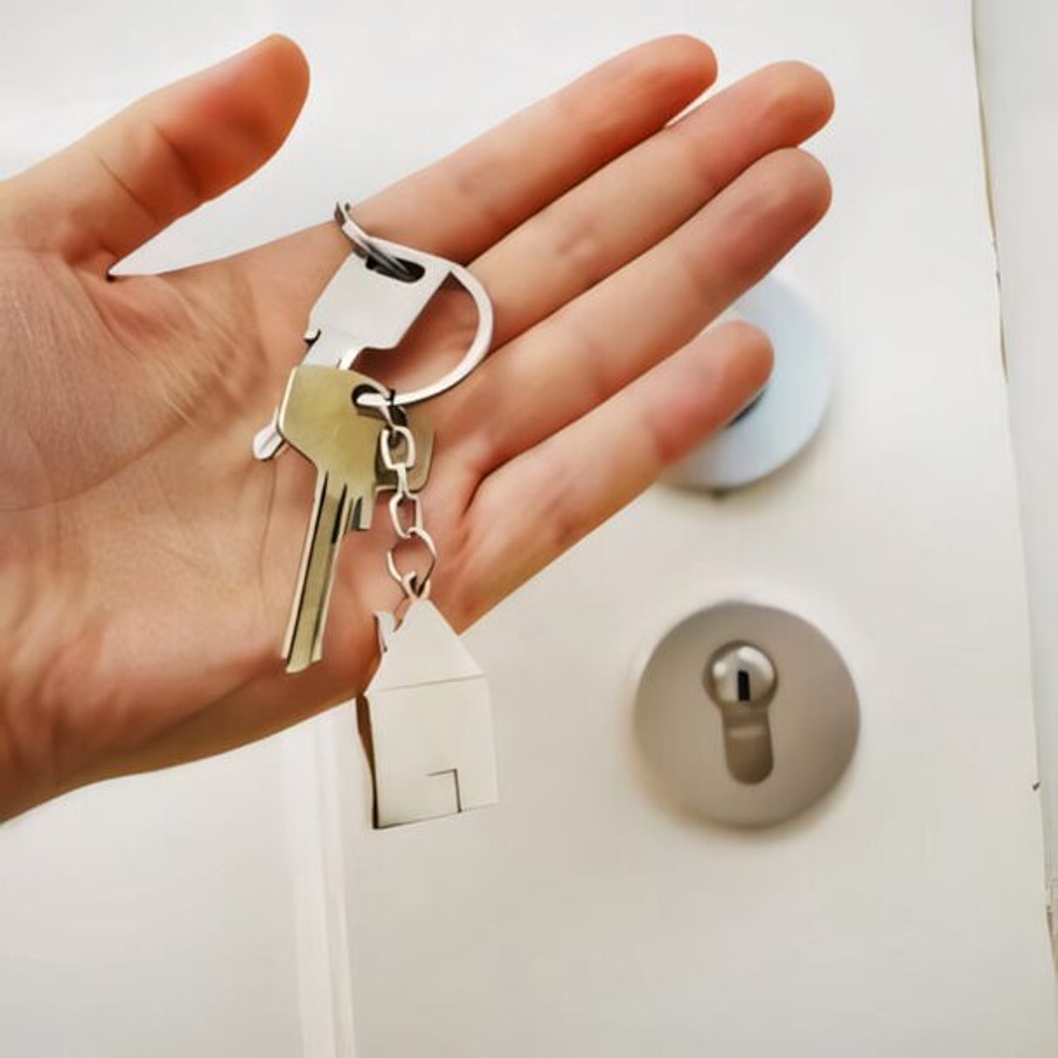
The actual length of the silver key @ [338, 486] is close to 5.5 cm.
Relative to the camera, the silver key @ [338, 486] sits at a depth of 34.1 cm.
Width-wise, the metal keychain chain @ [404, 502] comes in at 0.6 cm.
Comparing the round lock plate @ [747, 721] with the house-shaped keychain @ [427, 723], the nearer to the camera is the house-shaped keychain.
